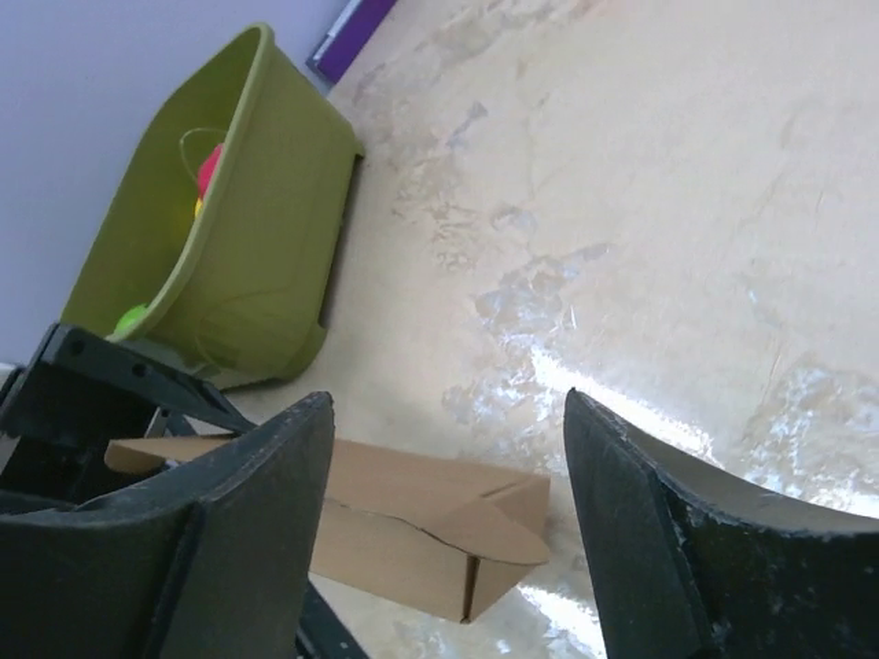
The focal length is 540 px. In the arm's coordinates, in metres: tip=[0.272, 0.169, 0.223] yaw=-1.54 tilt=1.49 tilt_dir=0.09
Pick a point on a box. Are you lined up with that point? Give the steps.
Box: at (407, 508)
Spot straight below the gripper: (667, 545)
Offset right in the picture ≈ -0.054 m
Offset up in the picture ≈ -0.007 m (as if seen from straight overhead; perspective puts the point's pixel above the landing spot)
Picture right, in the arm's axes = (cos(yaw), sin(yaw)) = (cos(-1.54), sin(-1.54)) = (0.031, -1.000)
Picture up, in the arm's axes = (-sin(yaw), cos(yaw)) = (1.000, 0.031)
Move = offset right × picture right + offset up × picture up = -0.054 × (0.031, -1.000) + (-0.007) × (1.000, 0.031) = (-0.009, 0.054) m
Target = tip + move = (0.272, 0.169) + (-0.009, 0.054) = (0.263, 0.223) m
Distance to move = √((-0.009)² + 0.054²) = 0.055 m
Lined up (within 0.02 m)? 0.055 ≥ 0.02, so no
